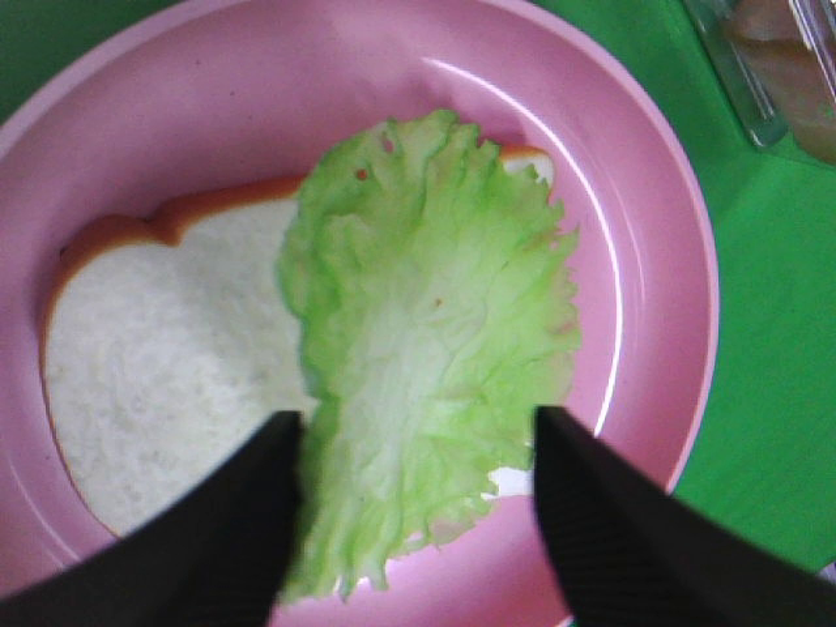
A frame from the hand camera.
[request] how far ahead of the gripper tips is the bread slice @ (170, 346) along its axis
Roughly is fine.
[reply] 3 cm.
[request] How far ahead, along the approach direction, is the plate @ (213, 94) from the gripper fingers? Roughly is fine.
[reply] 5 cm.
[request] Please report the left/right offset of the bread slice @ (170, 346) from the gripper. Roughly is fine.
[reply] Left: 6 cm.
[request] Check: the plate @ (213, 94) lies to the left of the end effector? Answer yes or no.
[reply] Yes.
